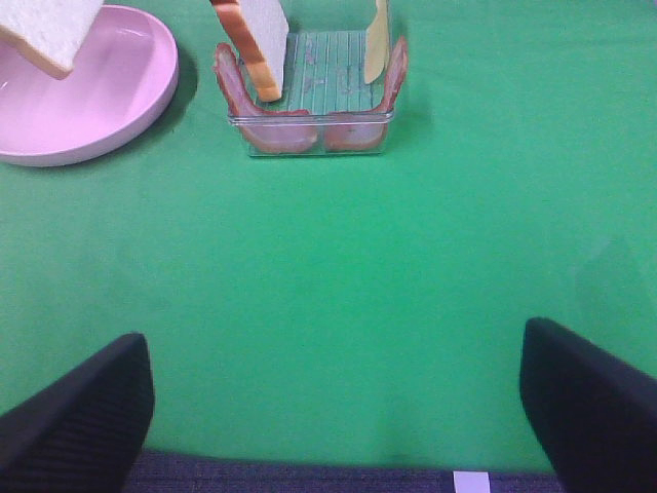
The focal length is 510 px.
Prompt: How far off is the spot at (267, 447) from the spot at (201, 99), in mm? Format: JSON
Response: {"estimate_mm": 319}

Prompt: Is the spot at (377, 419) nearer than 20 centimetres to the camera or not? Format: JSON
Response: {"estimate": false}

